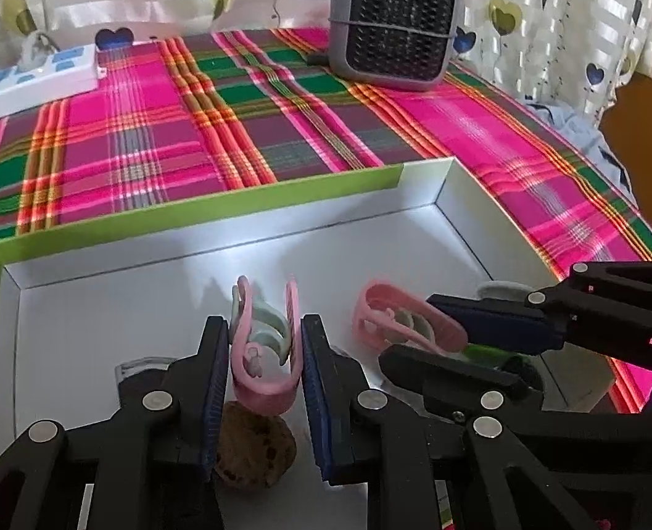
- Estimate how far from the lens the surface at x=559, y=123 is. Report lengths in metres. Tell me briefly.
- Around 0.509 metres.
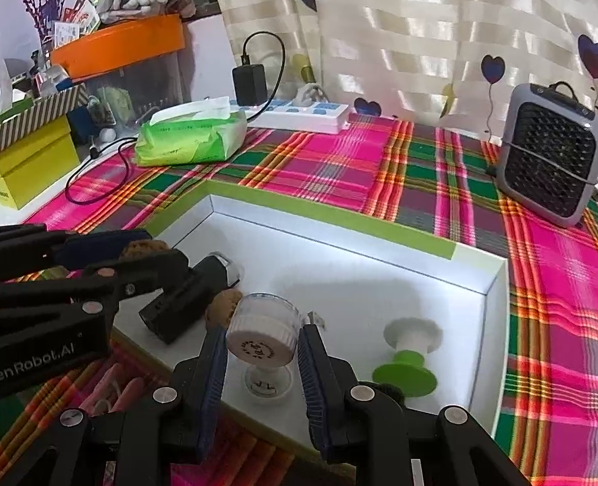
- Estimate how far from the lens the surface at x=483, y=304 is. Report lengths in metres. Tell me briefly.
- Around 0.187 metres.
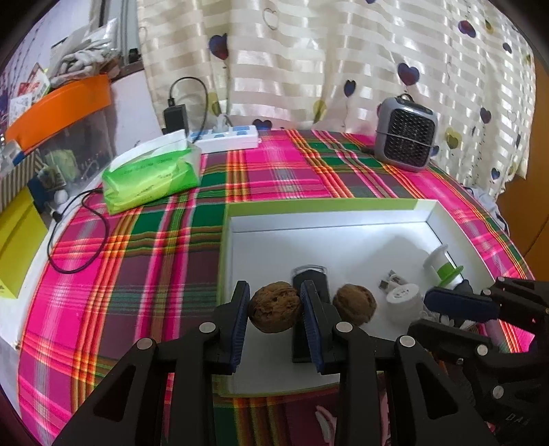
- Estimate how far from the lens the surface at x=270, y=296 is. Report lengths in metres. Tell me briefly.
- Around 0.105 metres.
